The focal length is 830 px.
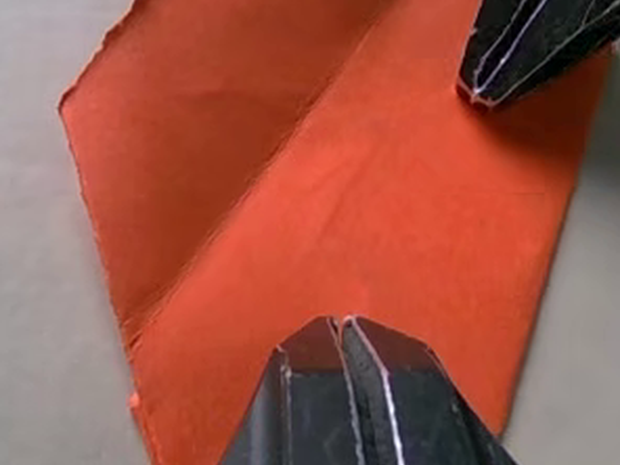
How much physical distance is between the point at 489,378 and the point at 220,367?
0.034 m

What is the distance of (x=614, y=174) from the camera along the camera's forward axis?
13.4 centimetres

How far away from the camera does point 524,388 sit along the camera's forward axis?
0.105 meters

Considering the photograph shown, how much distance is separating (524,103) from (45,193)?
7.8 cm

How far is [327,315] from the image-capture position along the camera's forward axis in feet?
0.350

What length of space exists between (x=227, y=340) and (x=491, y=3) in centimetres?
6.8

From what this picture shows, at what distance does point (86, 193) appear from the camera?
115 mm

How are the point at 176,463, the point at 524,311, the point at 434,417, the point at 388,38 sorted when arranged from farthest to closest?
the point at 388,38, the point at 524,311, the point at 176,463, the point at 434,417

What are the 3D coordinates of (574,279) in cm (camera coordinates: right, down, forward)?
(3.8, 0.7, 11.9)

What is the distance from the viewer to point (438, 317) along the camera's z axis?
4.33 inches

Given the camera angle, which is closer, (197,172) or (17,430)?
(17,430)

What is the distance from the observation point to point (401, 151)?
0.127 metres

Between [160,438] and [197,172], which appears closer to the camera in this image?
[160,438]

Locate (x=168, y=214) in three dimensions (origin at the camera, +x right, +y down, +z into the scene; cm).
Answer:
(-1.9, -0.2, 11.3)

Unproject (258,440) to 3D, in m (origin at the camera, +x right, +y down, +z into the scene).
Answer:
(-0.005, 0.018, 0.072)

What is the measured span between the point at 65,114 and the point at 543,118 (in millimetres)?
76

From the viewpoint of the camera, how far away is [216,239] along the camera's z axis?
0.368 feet

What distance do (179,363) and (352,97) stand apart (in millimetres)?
55

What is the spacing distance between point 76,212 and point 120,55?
0.098 ft

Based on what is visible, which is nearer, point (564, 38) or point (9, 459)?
point (9, 459)

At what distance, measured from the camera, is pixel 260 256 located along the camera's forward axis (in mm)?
111

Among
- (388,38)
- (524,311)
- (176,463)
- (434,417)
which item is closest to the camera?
(434,417)

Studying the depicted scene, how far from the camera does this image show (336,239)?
11.5 centimetres
